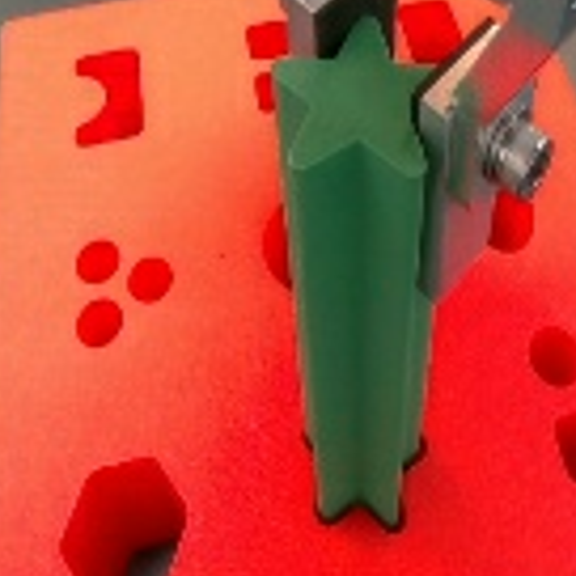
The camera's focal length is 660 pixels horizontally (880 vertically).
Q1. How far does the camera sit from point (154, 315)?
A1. 0.227 m

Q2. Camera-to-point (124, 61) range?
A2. 0.294 m

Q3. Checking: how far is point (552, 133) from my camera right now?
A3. 0.258 m

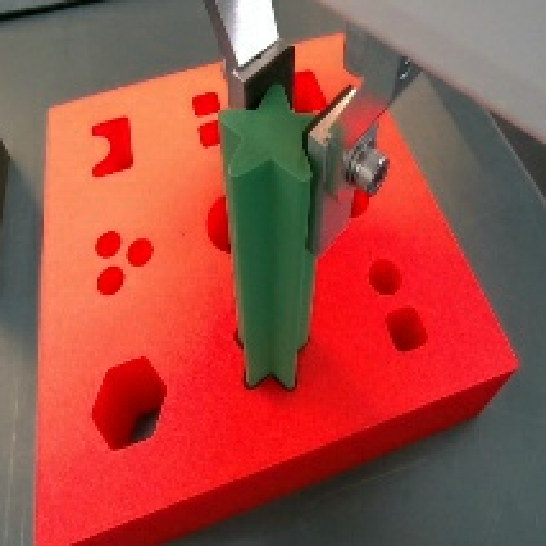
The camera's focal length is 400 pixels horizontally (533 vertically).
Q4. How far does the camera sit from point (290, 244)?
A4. 0.132 m

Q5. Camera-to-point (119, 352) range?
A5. 0.205 m

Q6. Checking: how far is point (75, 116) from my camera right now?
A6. 0.285 m

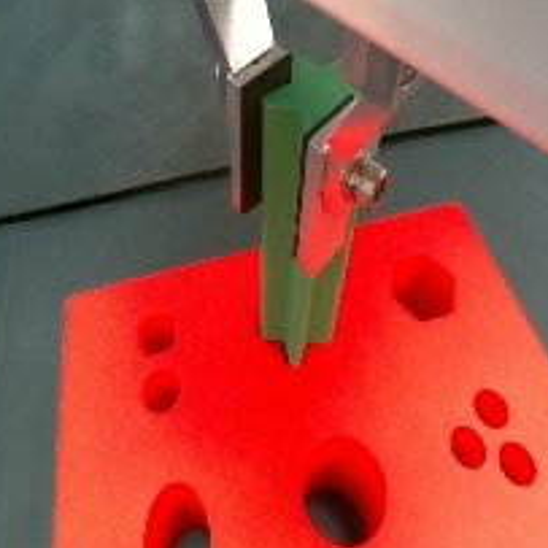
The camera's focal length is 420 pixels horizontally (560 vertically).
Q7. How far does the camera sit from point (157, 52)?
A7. 0.326 m

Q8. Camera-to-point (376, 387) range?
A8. 0.200 m

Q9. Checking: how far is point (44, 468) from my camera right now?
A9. 0.230 m

